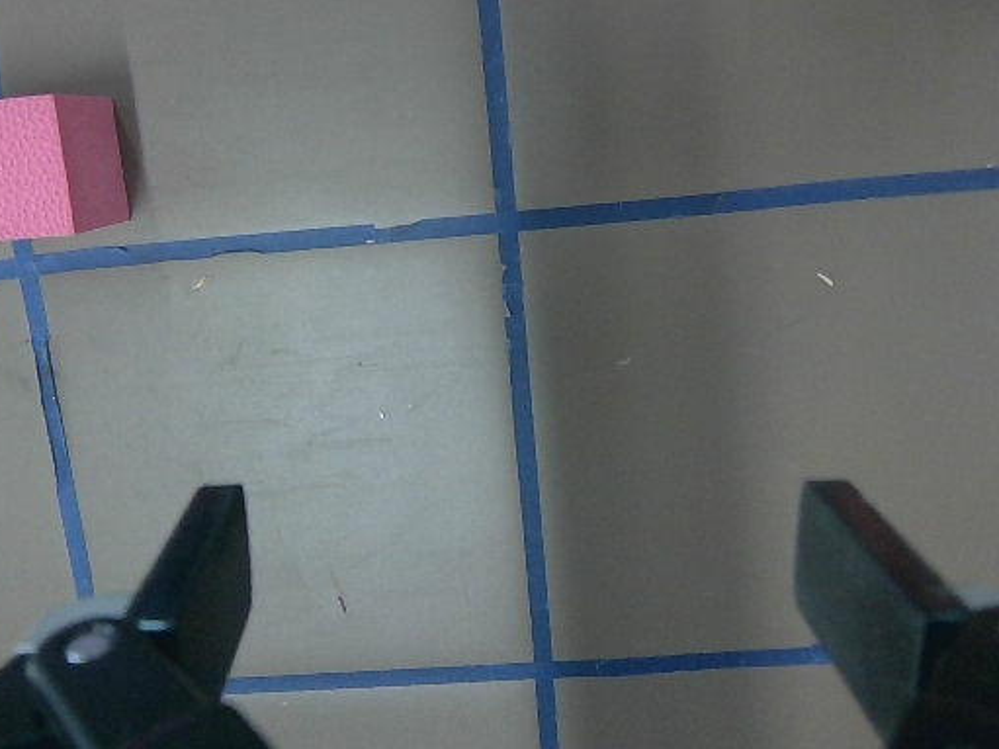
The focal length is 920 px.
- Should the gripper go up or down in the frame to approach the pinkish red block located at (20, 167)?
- Up.
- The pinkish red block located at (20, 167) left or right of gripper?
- Left.
